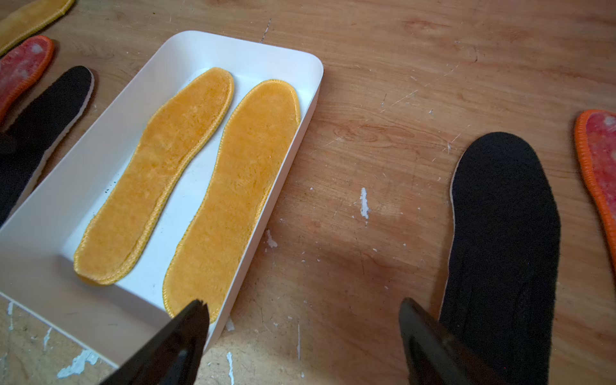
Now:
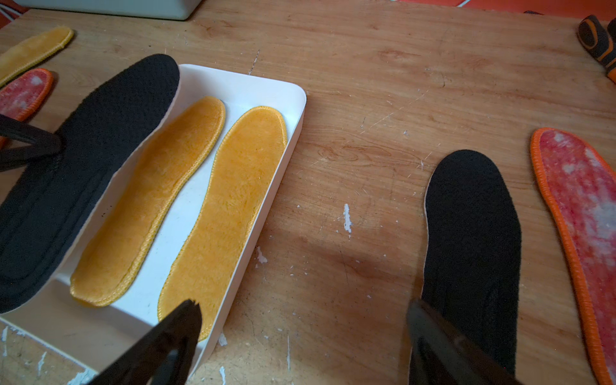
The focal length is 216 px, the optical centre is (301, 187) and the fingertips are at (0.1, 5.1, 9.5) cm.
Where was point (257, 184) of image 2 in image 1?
[268, 164]
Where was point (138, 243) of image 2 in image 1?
[142, 222]
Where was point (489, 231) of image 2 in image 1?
[523, 223]
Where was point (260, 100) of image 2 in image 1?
[272, 73]
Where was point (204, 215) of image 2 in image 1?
[211, 194]
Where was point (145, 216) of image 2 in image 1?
[149, 193]
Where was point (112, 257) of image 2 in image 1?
[116, 235]
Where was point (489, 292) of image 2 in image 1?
[521, 290]
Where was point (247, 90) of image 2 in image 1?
[258, 62]
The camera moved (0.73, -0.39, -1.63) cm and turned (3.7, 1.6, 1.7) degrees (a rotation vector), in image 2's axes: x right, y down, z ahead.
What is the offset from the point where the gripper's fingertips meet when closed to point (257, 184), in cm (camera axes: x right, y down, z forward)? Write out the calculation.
In image 1: (268, 164)
Lens distortion: small
Corrected for the turn = (268, 164) rotated by (-3.7, -1.6, -1.7) degrees = (262, 179)
Shift in x = 262 - 257 = 5 px, too small to triangulate
Depth ≈ 22.3 cm
Right of the camera = (x - centre x) * depth / focal length = (257 - 301) * 22.3 / 216 = -4.5 cm
Down from the camera = (y - centre y) * depth / focal length = (184 - 187) * 22.3 / 216 = -0.3 cm
From the fingertips = (right, down, depth) - fingertips = (-4.5, -0.3, 22.3) - (0.1, 5.1, 9.5) = (-4.6, -5.4, 12.8) cm
Would closing now pinch that exact spot? no
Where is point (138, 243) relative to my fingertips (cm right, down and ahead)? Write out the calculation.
In image 1: (142, 222)
Lens distortion: small
Corrected for the turn = (142, 222) rotated by (-3.7, -1.6, -1.7) degrees = (132, 242)
Shift in x = 132 - 138 = -6 px, too small to triangulate
Depth ≈ 20.3 cm
Right of the camera ≈ -15.4 cm
Down from the camera ≈ 4.9 cm
From the fingertips = (right, down, depth) - fingertips = (-15.4, 4.9, 20.3) - (0.1, 5.1, 9.5) = (-15.5, -0.2, 10.8) cm
Would closing now pinch that exact spot? no
